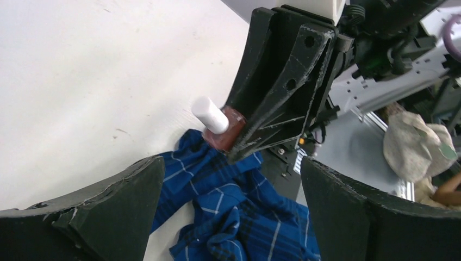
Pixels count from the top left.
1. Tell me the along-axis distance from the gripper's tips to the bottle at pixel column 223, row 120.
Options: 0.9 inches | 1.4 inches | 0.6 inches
1.4 inches
